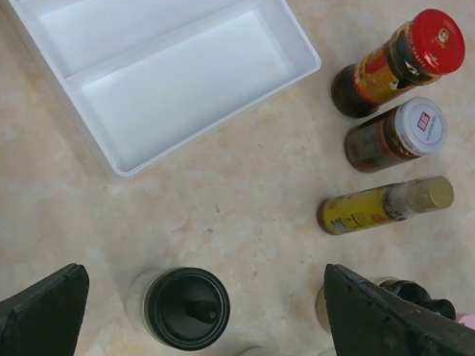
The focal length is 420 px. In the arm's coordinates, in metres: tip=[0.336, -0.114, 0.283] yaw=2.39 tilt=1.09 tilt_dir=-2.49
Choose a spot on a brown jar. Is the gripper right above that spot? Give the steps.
Brown jar: at (421, 55)
Going straight down, the gripper lands at: (116, 290)
Gap right in the picture ≈ 0.261 m
Gap up in the picture ≈ 0.220 m
Picture right, in the arm's axes = (cos(yaw), sin(yaw)) = (cos(2.39), sin(2.39)) = (-0.731, 0.683)
Picture up, in the arm's axes = (-sin(yaw), cos(yaw)) = (-0.683, -0.731)
Move = gap right × picture right + gap up × picture up = 0.261 × (-0.731, 0.683) + 0.220 × (-0.683, -0.731) = (-0.341, 0.017) m
New position = tip + move = (0.336, -0.114) + (-0.341, 0.017) = (-0.005, -0.097) m
Distance to move = √((-0.341)² + 0.017²) = 0.341 m
Lined up (within 0.02 m)? 0.341 ≥ 0.02, so no
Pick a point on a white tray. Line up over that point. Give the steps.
White tray: at (161, 59)
Going straight down, the gripper lands at: (116, 290)
Gap right in the picture ≈ 0.036 m
Gap up in the picture ≈ 0.243 m
Picture right, in the arm's axes = (cos(yaw), sin(yaw)) = (cos(2.39), sin(2.39)) = (-0.731, 0.683)
Picture up, in the arm's axes = (-sin(yaw), cos(yaw)) = (-0.683, -0.731)
Move = gap right × picture right + gap up × picture up = 0.036 × (-0.731, 0.683) + 0.243 × (-0.683, -0.731) = (-0.192, -0.153) m
New position = tip + move = (0.336, -0.114) + (-0.192, -0.153) = (0.144, -0.267) m
Distance to move = √((-0.192)² + (-0.153)²) = 0.246 m
Lined up already (within 0.02 m)? 0.246 ≥ 0.02, so no
